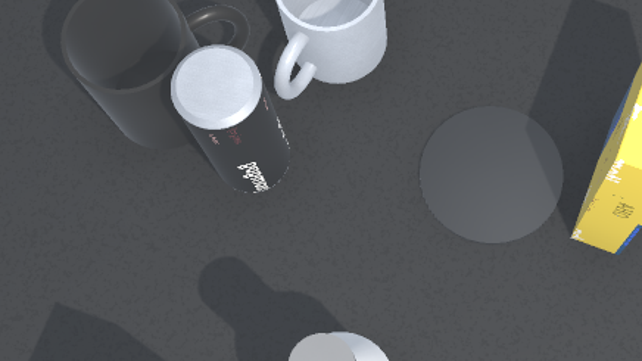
In the depth comparison of point <150, 97> and point <258, 52>, the closer one is point <150, 97>.
The coaster at <491, 174> has a depth from the camera of 69.1 centimetres.
The segment joining the coaster at <491, 174> and point <308, 155> has a length of 13.1 centimetres.
The 3D distance between point <258, 52> and point <150, 97> comes to 12.4 centimetres.
The distance from the camera to point <308, 155> is 71.4 centimetres.
The distance from the camera to point <404, 15> is 74.0 centimetres.
The camera sees point <583, 148> at a depth of 69.5 centimetres.
Point <423, 137> and point <583, 148> are 11.6 centimetres apart.
